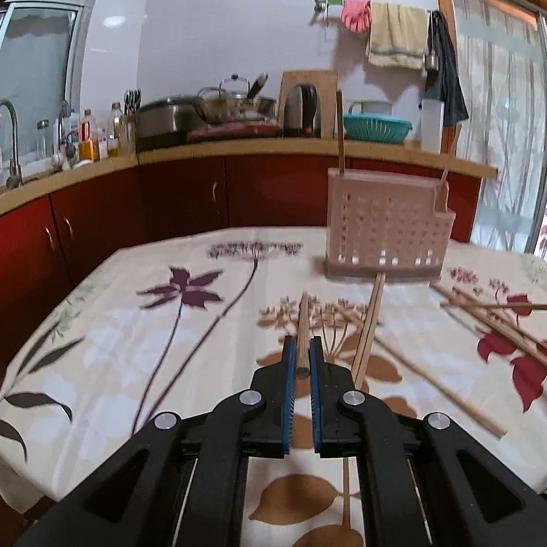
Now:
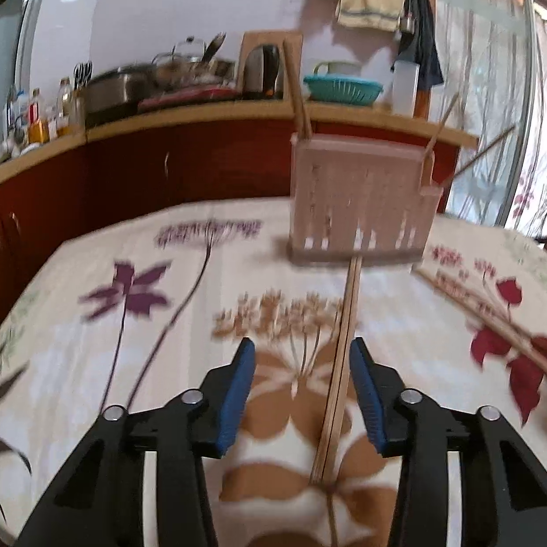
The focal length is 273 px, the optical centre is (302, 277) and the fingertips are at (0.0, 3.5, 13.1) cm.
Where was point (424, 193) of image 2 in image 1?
[438, 218]
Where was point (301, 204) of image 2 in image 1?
[335, 226]
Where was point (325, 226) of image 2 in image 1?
[355, 245]
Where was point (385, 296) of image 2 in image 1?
[405, 304]
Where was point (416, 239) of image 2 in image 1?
[433, 258]
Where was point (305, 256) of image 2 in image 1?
[338, 270]
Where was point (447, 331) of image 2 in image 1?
[457, 333]
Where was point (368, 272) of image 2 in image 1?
[391, 285]
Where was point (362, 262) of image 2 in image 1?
[386, 277]
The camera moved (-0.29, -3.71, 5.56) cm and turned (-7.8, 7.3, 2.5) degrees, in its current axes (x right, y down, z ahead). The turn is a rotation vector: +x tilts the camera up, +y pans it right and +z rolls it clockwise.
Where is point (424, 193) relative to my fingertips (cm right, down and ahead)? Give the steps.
Match in image 1: (438, 218)
Lens distortion: too large to triangulate
Estimated depth ≈ 28.2 cm
Right of the camera ≈ 14.0 cm
Down from the camera ≈ -9.7 cm
Offset = (right, down, depth) − fingertips = (14.0, -9.7, 28.2) − (0.0, 3.5, 13.1) = (14.0, -13.2, 15.1) cm
Between the fingers? no
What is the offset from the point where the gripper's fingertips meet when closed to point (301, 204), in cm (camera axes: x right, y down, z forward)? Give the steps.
Match in image 1: (335, 226)
Lens distortion: small
With the camera's turn undone = (335, 226) rotated by (7.8, -7.3, -2.5) degrees = (297, 186)
Disparity in y = 186 − 204 = -18 px
Pixels from centre = 186 − 277 = -91 px
Depth = (focal length × move down − pixels from centre × move ahead) / disparity = (273 × (-3.71) − (-91) × 5.56) / (-18) = (-1012.83 − (-505.96)) / (-18) = -506.87 / (-18) = 28.2 cm
Right of the camera ≈ -0.1 cm
Down from the camera ≈ -7.9 cm
Offset = (right, down, depth) − fingertips = (-0.1, -7.9, 28.2) − (0.0, 3.5, 13.1) = (-0.1, -11.4, 15.1) cm
Between the fingers? no
